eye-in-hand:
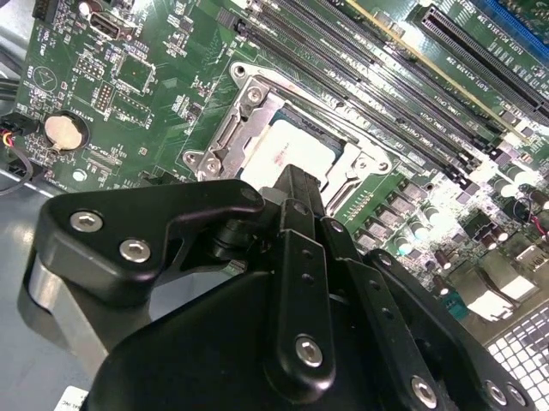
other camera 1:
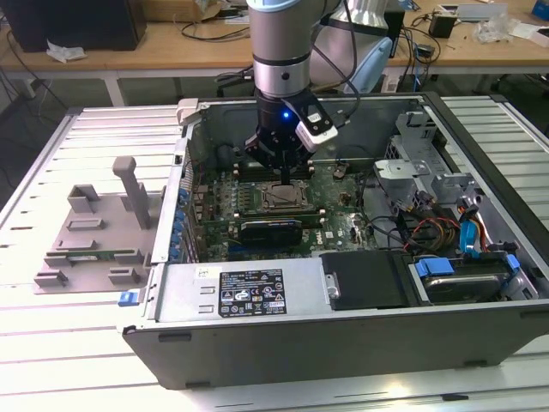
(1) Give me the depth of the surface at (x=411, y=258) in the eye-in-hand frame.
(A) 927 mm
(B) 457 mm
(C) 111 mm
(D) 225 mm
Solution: D
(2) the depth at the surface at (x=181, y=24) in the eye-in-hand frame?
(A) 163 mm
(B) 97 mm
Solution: A
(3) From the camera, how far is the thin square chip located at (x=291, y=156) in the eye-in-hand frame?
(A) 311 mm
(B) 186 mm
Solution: B
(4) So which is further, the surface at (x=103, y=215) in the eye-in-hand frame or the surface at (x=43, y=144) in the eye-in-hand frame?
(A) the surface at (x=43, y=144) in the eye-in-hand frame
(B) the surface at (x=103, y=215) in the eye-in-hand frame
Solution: A
